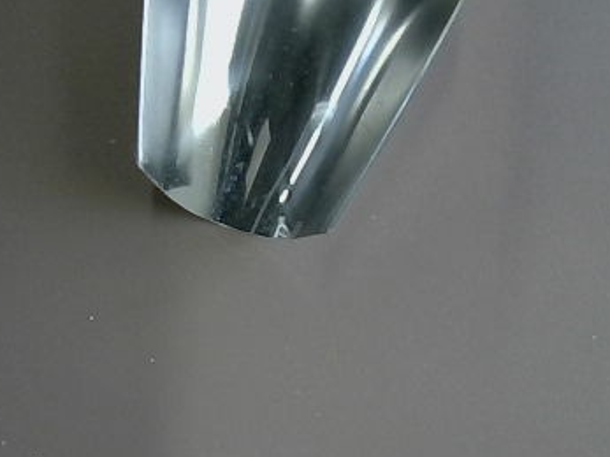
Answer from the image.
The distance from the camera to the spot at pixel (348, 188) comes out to 11 inches.
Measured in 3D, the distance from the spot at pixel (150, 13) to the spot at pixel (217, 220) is 3 inches.
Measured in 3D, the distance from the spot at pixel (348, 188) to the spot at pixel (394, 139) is 1 inch.
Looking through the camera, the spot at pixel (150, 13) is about 10 inches away.
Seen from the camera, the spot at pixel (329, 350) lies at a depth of 11 inches.
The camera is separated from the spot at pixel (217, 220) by 11 inches.
